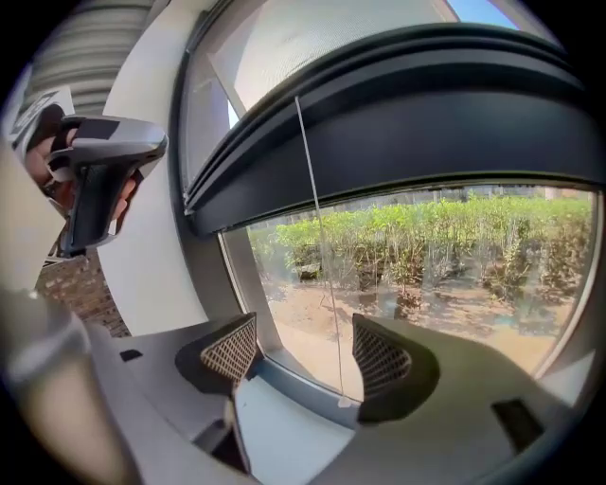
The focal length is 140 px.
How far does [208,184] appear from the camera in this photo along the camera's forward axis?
20.5 centimetres

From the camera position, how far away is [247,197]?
0.599 ft

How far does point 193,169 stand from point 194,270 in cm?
30.5

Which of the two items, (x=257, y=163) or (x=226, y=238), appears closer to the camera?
(x=257, y=163)

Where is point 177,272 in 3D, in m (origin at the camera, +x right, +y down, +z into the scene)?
(-0.393, 0.092, 0.357)

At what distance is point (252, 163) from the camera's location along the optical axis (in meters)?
0.156

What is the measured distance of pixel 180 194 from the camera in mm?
329

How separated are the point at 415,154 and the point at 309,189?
9.3 cm

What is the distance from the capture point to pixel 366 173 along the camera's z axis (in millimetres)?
102

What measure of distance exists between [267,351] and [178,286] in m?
0.465

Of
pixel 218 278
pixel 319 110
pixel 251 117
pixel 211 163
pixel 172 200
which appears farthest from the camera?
pixel 218 278

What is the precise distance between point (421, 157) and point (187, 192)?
449 millimetres

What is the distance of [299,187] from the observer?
137 millimetres

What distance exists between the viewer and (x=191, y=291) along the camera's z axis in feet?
1.259

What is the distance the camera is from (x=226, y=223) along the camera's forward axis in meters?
0.236

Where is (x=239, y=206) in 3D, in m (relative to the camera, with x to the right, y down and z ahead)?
(-0.096, -0.055, 0.200)

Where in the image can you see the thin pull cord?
(310,162)

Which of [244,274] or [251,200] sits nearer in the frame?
[251,200]
